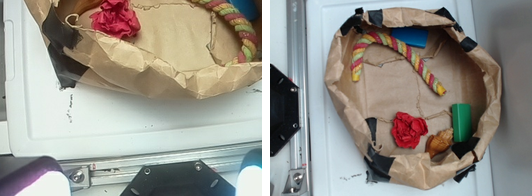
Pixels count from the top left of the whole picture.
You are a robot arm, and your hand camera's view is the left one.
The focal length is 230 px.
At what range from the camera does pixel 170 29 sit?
0.961 feet

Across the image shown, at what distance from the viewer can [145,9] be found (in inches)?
11.74

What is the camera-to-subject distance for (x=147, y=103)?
11.10 inches

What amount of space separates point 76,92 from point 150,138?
4.22 inches

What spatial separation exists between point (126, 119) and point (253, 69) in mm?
154

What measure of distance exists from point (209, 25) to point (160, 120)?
0.14 metres

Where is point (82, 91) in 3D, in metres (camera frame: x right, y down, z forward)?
(-0.060, -0.008, 0.289)

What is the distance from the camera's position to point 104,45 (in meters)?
0.19

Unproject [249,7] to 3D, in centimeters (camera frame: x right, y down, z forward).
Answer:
(14.8, -11.2, 26.9)

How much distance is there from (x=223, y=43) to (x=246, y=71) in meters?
0.11

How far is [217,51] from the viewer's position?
0.931 ft

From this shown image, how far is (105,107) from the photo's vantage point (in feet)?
0.94

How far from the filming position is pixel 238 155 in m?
0.27

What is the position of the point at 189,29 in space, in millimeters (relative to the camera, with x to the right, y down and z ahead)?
(75, -89, 291)

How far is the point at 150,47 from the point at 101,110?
10.1cm

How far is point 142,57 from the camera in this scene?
0.19 meters

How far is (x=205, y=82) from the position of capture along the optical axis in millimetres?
189

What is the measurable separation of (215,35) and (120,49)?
15.5cm
